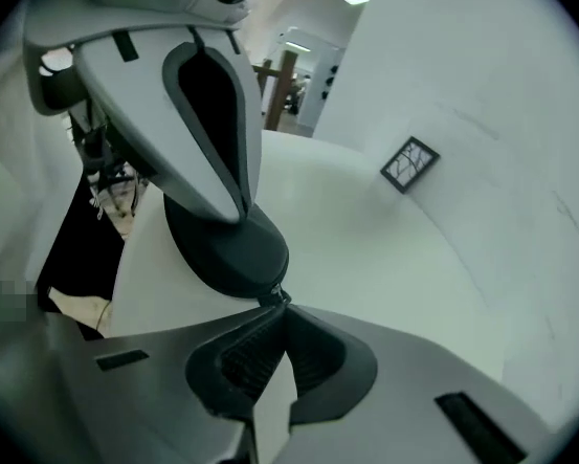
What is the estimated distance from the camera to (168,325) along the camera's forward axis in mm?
97

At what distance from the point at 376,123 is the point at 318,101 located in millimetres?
3912

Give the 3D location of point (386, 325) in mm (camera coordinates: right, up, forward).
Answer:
(110, -106, 149)

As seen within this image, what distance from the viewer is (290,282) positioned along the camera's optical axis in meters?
0.156

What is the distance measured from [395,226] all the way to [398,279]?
12.4cm

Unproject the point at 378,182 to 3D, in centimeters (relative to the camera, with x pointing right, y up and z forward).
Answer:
(24.8, 13.6, 39.6)

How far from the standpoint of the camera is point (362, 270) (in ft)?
0.623

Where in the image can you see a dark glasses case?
[229,257]

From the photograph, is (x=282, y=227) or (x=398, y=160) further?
(x=398, y=160)

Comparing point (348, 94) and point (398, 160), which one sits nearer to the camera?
point (398, 160)

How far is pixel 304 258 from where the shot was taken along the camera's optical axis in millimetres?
179

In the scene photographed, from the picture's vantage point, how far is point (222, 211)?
0.075m

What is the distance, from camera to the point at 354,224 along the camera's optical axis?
0.245 m

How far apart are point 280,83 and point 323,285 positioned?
7.063 feet

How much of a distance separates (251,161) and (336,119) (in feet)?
2.687

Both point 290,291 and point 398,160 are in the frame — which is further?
point 398,160

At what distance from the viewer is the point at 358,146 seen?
1.887ft

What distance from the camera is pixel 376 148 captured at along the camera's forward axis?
0.501m
